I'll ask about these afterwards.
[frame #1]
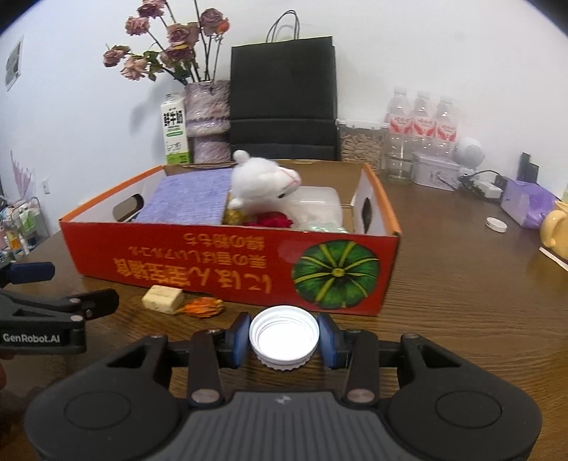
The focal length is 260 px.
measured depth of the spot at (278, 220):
25.3cm.
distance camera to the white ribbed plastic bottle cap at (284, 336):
13.6cm.
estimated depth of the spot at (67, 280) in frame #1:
24.0cm.
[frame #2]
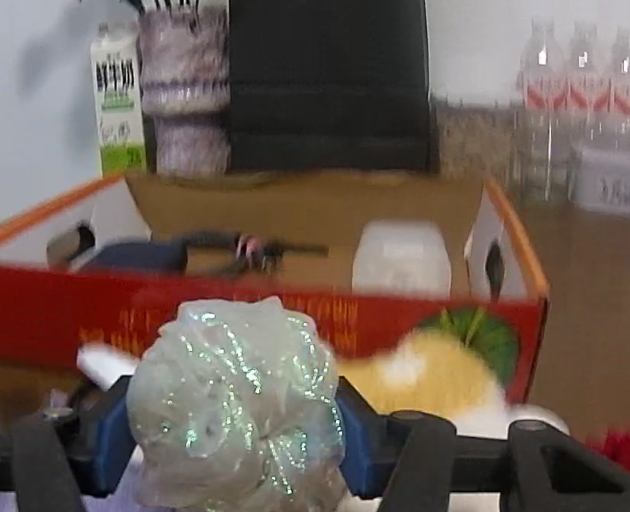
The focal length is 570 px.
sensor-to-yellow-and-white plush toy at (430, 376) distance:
21.5cm.
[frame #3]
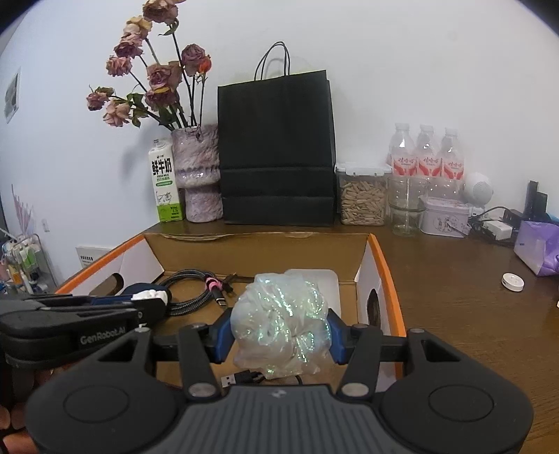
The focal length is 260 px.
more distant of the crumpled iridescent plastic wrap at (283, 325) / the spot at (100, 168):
The spot at (100, 168).
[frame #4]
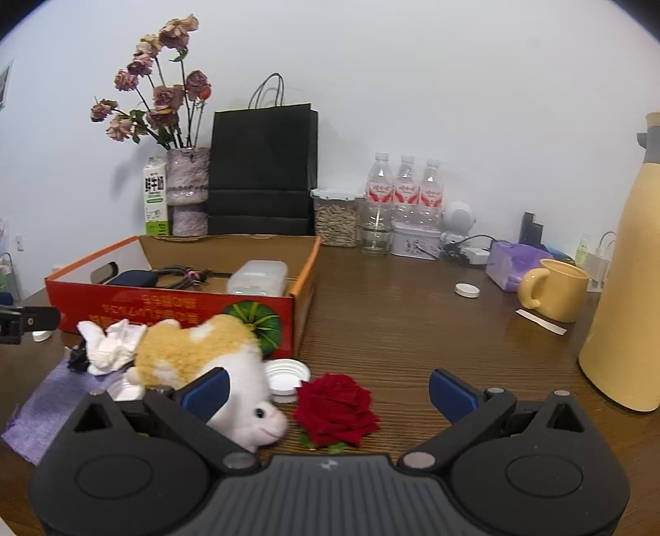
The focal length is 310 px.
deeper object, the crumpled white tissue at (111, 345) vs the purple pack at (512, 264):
The purple pack.
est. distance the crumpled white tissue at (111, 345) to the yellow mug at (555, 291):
56.0cm.
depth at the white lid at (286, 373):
24.7cm.
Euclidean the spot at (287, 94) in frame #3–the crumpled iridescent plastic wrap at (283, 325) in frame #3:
49.3cm.
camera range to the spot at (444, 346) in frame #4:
32.1cm.
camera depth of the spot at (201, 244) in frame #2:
49.6cm.
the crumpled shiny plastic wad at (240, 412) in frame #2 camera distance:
11.6cm.
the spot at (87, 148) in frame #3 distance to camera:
78.0cm.
